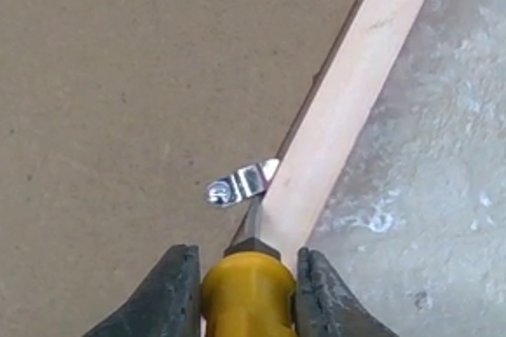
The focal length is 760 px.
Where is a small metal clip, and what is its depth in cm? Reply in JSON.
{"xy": [238, 187], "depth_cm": 20.5}
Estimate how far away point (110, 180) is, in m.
0.21
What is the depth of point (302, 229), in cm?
19.0
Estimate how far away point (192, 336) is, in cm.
11.9
